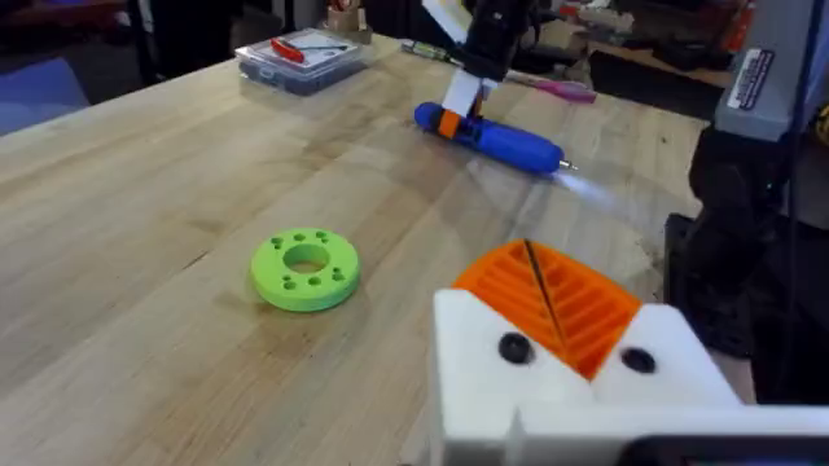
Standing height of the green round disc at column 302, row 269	2.1 centimeters
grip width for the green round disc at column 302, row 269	8.6 centimeters
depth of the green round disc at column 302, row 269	40.7 centimeters
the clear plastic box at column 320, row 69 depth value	71.2 centimeters
